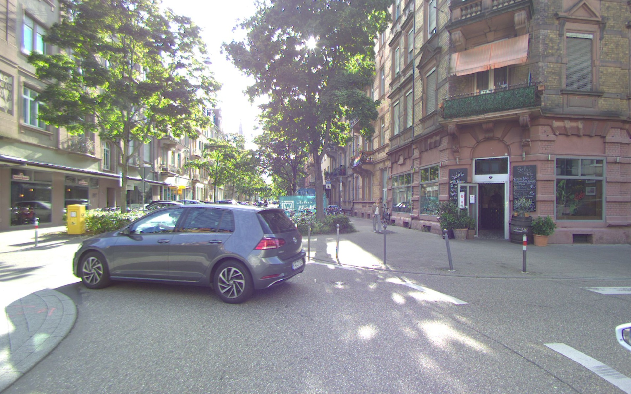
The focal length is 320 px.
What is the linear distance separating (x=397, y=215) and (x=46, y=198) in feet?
65.9

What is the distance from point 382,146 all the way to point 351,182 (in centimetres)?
957

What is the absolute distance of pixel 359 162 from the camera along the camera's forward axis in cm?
2558

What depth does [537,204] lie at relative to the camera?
1167cm

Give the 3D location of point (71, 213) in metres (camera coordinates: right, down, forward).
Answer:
(-10.51, 0.59, 13.79)

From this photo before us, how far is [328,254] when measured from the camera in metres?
9.43

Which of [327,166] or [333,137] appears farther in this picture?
[327,166]

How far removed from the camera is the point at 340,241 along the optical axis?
38.8 ft

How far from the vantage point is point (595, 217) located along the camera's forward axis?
1195 cm

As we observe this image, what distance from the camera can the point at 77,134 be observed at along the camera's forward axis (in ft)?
66.3

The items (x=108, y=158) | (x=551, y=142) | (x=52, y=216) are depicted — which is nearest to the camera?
(x=551, y=142)

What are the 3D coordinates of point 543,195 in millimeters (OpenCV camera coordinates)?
(8144, -149, 11678)

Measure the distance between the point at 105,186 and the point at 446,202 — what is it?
24503 mm

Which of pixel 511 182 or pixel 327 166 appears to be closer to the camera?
pixel 511 182

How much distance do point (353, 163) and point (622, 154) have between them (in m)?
16.8

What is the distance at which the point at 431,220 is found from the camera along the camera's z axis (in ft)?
47.9

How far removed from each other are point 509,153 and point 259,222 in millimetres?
11033

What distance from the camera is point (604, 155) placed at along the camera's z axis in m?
12.0

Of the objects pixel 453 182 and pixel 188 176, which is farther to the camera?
pixel 188 176

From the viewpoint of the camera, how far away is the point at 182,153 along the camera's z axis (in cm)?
4348

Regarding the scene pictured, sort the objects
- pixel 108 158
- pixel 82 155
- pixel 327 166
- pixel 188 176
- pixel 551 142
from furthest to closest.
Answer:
pixel 327 166 → pixel 188 176 → pixel 108 158 → pixel 82 155 → pixel 551 142

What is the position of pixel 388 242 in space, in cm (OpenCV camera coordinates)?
(242, 144, 1110)

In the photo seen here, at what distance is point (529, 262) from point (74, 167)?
22.2m
